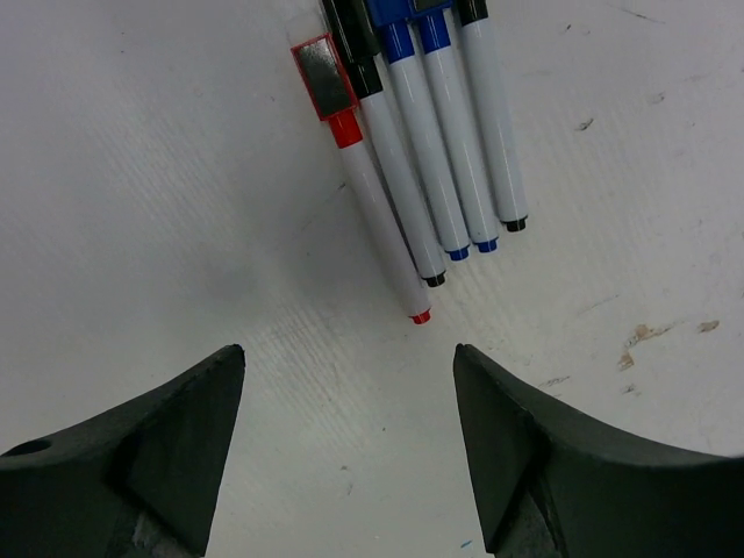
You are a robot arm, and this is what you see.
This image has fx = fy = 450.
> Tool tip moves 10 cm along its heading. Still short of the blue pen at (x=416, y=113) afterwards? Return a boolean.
False
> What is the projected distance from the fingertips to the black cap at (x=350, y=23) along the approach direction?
0.070 m.
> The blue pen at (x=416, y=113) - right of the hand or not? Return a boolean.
True
